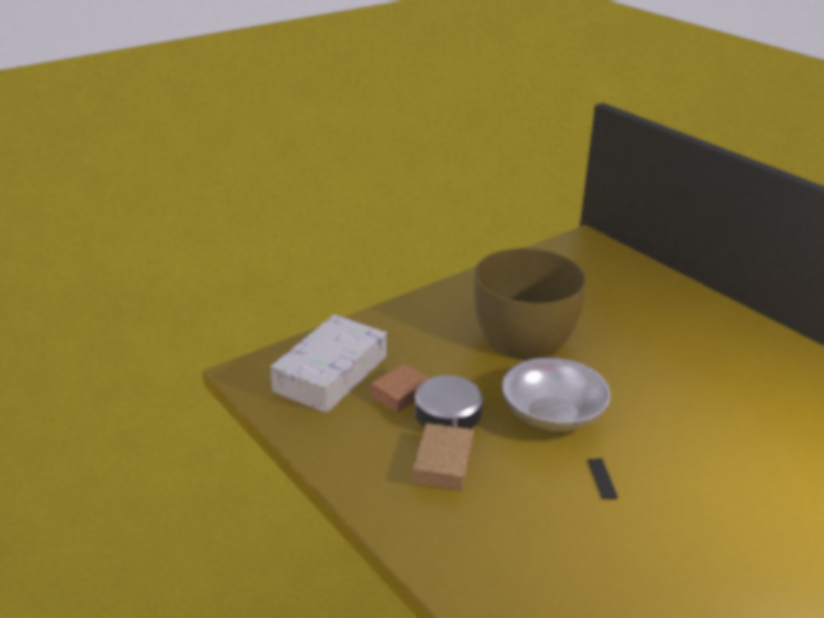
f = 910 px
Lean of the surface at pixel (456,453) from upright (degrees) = 90
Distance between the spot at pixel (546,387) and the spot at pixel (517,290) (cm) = 20
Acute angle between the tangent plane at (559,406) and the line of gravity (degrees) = 89
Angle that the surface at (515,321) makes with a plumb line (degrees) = 4
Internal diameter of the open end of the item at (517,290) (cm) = 15
